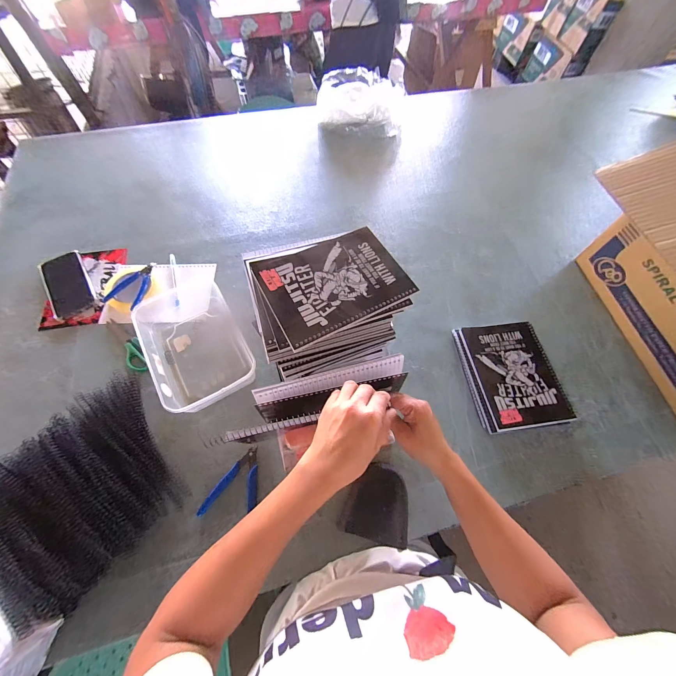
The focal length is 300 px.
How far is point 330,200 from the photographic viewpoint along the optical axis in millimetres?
793

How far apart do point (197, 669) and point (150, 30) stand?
7.045ft

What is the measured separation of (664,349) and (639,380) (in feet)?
0.23

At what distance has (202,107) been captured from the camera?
4.621 feet

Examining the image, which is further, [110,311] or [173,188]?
[173,188]

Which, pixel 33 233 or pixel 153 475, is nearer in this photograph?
pixel 153 475

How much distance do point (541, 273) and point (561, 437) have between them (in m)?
0.38

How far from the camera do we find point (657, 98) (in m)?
1.08

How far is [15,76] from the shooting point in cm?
157.5

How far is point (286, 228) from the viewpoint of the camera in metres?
0.75

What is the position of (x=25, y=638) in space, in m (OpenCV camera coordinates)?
(-0.360, 0.347, 0.345)

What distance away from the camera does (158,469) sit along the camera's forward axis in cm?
48.2

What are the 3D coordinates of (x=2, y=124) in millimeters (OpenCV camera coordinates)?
(-1805, -1150, 1606)

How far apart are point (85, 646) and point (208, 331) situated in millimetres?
477

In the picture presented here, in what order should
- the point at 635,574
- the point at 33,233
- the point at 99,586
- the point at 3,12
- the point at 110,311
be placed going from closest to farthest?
the point at 99,586
the point at 110,311
the point at 33,233
the point at 635,574
the point at 3,12

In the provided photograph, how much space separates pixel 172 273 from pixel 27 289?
29.5 centimetres

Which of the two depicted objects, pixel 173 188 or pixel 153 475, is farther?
pixel 173 188

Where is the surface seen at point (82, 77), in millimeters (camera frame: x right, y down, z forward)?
(-1420, -1448, 1661)

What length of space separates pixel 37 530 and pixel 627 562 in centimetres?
201.4

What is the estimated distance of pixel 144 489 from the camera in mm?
460

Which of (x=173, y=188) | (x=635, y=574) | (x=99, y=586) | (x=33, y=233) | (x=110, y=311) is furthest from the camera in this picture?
(x=635, y=574)

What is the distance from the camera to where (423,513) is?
48.8 centimetres

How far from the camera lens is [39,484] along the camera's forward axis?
41.3 centimetres
